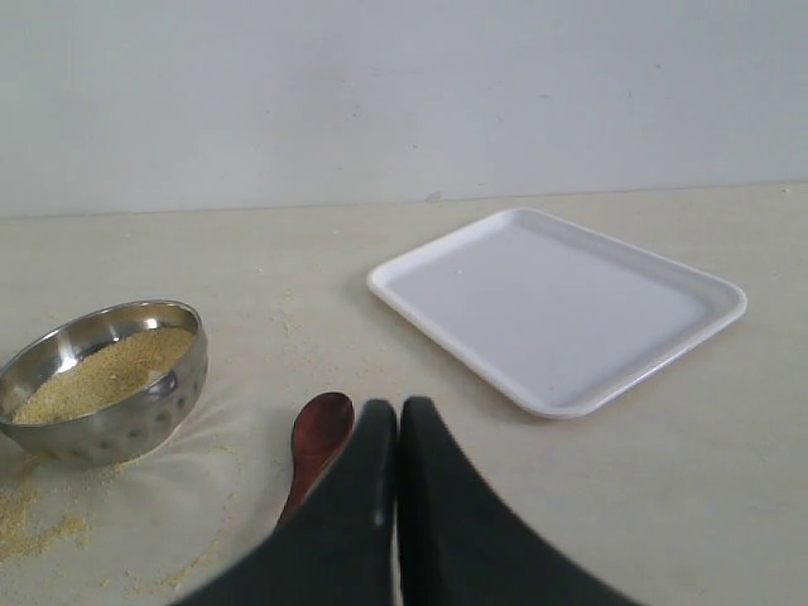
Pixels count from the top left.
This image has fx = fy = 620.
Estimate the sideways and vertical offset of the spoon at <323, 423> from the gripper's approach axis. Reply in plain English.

Move the gripper 1.8in left and 6.2in down.

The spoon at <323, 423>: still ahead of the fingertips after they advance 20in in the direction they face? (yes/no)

No.

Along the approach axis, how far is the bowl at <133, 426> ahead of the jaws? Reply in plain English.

9.0in or so.

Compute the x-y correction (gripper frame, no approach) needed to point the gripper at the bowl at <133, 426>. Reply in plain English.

You'd move 6.3in left and 5.8in down.

